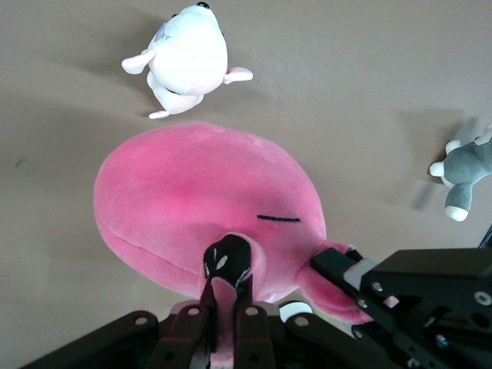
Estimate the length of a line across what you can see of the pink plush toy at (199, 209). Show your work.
Physical size ≈ 16.1 cm
Opposite edges: (94, 193), (324, 230)
Size in pixels = √((324 - 94)² + (230 - 193)²) = 233 px
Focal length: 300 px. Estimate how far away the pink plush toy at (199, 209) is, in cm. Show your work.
Depth = focal length × physical size / size in pixels = 300 × 16.1 / 233 = 20.7 cm
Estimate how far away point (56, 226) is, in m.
0.535
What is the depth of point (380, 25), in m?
0.613
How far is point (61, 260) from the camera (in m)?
0.559
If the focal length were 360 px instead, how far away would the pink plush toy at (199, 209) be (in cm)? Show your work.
Depth = focal length × physical size / size in pixels = 360 × 16.1 / 233 = 24.9 cm
